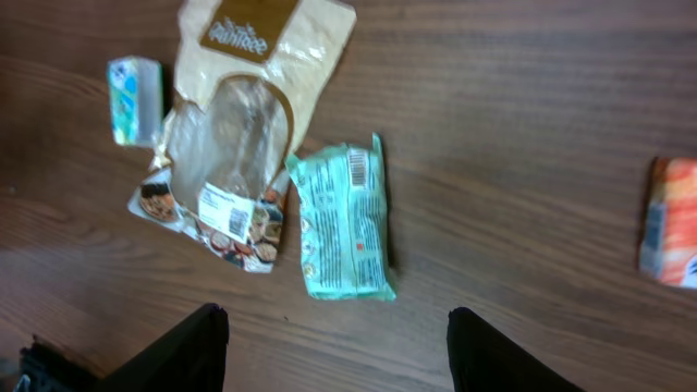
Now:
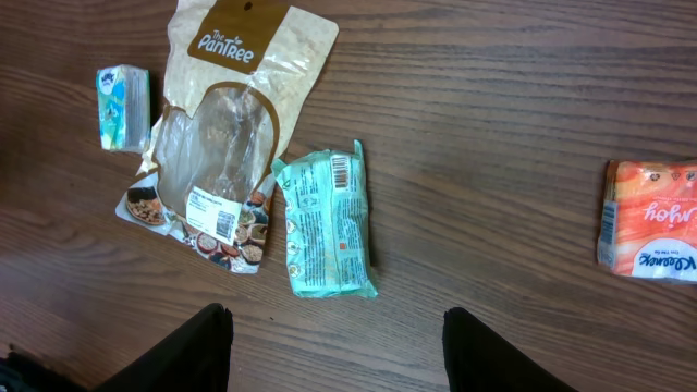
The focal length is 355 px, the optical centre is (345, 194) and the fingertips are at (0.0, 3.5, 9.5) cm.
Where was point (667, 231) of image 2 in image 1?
out of view
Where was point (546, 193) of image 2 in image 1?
[581, 192]
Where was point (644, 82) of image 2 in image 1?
out of view
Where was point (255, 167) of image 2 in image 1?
[268, 163]
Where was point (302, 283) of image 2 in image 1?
[318, 284]
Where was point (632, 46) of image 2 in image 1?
[683, 30]
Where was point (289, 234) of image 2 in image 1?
[304, 233]
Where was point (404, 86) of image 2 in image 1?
[426, 76]
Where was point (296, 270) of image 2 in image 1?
[311, 271]
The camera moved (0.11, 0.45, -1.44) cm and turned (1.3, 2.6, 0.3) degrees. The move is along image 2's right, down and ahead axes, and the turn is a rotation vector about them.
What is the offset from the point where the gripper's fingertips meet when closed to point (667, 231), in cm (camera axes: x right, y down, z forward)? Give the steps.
Same point in image 1: out of view, so can't triangulate
Estimated depth ≈ 21.6 cm
Right of the camera ≈ 19.9 cm
Down from the camera ≈ 2.3 cm
Offset = (right, down, depth) - fingertips = (19.9, 2.3, 21.6) - (0.0, 3.5, 9.5) = (19.9, -1.2, 12.1) cm
Between the fingers? no
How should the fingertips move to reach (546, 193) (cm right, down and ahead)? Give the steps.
Same point in image 1: (581, 192)
Lens distortion: small, but the shift is too small to rely on once the turn is undone
Estimated depth ≈ 25.7 cm
Right of the camera ≈ 14.7 cm
Down from the camera ≈ -0.1 cm
Offset = (right, down, depth) - fingertips = (14.7, -0.1, 25.7) - (0.0, 3.5, 9.5) = (14.7, -3.6, 16.2) cm
Between the fingers? no
